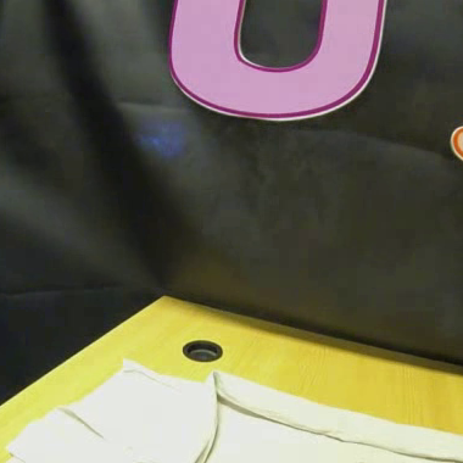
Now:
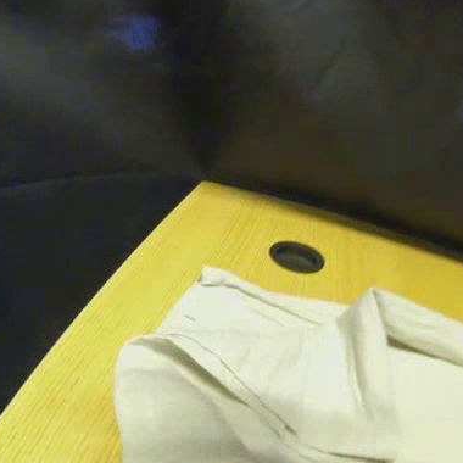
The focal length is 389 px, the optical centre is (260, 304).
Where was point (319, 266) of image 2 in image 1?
[218, 357]
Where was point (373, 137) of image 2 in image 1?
[258, 255]
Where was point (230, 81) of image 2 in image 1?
[159, 221]
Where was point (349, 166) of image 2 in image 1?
[247, 280]
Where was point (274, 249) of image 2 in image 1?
[188, 346]
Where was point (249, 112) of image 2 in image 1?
[174, 243]
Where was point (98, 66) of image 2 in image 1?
[76, 212]
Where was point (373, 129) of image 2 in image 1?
[256, 250]
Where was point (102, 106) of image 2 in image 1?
[81, 239]
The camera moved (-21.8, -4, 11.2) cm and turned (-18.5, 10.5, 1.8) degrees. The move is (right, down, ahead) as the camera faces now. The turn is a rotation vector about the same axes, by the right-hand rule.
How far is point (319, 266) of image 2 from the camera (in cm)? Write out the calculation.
Same point in image 1: (218, 357)
Lens distortion: too large to triangulate
Depth by eye ≈ 37.4 cm
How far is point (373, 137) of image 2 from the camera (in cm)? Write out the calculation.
Same point in image 1: (258, 255)
Lens distortion: too large to triangulate
Depth by eye ≈ 35.9 cm
